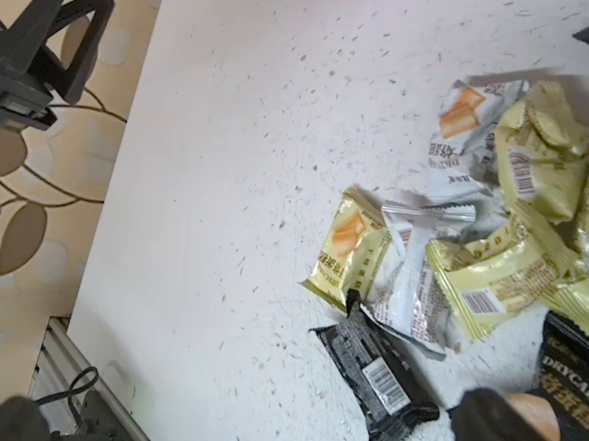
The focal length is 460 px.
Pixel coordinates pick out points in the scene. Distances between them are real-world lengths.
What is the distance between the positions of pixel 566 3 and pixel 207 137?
349 millimetres

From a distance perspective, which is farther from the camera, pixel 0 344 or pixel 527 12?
pixel 0 344

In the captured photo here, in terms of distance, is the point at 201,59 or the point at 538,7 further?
the point at 201,59

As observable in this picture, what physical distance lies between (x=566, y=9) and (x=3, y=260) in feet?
2.38

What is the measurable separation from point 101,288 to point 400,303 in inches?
18.27

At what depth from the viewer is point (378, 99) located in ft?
1.18

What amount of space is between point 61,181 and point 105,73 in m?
0.18

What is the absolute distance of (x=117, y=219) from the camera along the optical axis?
630mm

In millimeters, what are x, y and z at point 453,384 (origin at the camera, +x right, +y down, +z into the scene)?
(90, 87, 295)

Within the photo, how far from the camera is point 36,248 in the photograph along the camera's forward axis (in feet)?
2.24

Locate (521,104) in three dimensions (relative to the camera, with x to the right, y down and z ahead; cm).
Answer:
(12.5, -6.2, 26.9)

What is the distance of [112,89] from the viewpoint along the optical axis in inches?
28.64

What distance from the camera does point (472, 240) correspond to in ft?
0.99

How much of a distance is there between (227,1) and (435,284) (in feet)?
1.36

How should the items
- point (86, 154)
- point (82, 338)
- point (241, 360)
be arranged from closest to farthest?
point (241, 360), point (82, 338), point (86, 154)

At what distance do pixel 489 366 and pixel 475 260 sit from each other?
0.06m

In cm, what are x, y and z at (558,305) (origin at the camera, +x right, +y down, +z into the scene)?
(13.1, 3.8, 25.8)

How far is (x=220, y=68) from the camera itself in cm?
52.1

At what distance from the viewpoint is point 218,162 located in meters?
0.49

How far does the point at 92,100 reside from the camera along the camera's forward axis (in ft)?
2.32

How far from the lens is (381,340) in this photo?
0.32 metres

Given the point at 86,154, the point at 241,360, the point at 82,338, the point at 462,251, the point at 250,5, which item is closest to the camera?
the point at 462,251

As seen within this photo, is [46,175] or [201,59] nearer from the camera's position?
[201,59]
